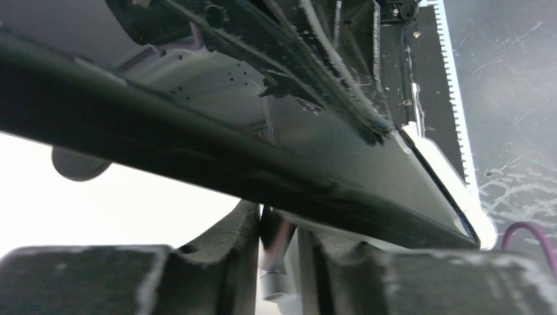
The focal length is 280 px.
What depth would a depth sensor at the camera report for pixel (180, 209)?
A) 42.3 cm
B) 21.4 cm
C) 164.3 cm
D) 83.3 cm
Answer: A
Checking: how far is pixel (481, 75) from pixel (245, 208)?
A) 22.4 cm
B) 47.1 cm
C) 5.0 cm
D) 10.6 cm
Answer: B
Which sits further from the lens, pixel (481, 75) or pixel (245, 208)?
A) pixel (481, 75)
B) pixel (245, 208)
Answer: A
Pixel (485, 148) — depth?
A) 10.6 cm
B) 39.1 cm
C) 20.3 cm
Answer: B
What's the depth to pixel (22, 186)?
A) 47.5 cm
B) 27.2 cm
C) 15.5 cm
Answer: A
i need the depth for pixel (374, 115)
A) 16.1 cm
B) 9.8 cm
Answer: B
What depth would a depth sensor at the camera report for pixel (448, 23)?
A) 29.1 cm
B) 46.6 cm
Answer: B
